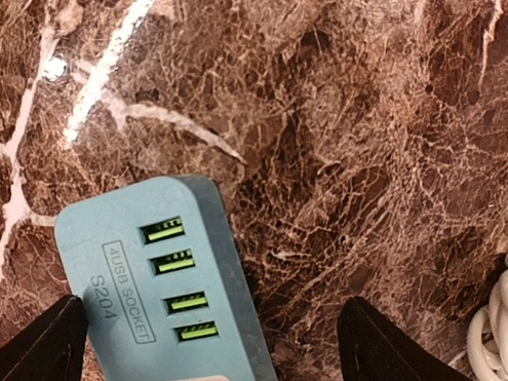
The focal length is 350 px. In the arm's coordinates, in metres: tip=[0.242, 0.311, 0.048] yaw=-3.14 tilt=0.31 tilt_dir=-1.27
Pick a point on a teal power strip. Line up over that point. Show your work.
Teal power strip: pixel (151, 258)
Going straight down, the gripper lands at: (214, 319)
Gap right in the picture ~ -0.017 m
Gap up in the picture ~ 0.020 m
Picture right, in the arm's axes = (cos(yaw), sin(yaw)) = (cos(-3.14), sin(-3.14)) = (-1.000, -0.002)
Picture up, in the arm's axes = (-sin(yaw), cos(yaw)) = (0.002, -1.000)
Move = gap right * picture right + gap up * picture up = -0.017 * (-1.000, -0.002) + 0.020 * (0.002, -1.000) = (0.017, -0.020) m
Goal = tip + move = (0.242, 0.311) + (0.017, -0.020) = (0.259, 0.291) m
Length of the move = sqrt(0.017**2 + (-0.020)**2) = 0.026 m
Lined up to begin with (within 0.02 m)? 0.026 >= 0.02, so no
